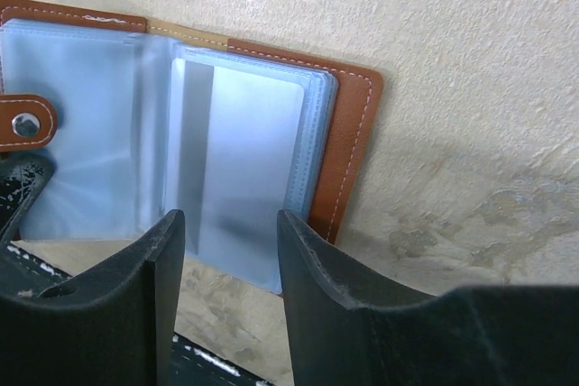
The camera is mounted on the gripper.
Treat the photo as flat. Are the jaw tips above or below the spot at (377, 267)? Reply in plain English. The jaw tips appear above the spot at (377, 267) in the photo.
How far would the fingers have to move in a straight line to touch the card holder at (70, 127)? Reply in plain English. That's about 0.077m.
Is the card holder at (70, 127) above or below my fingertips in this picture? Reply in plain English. In the picture, the card holder at (70, 127) is above the fingertips.
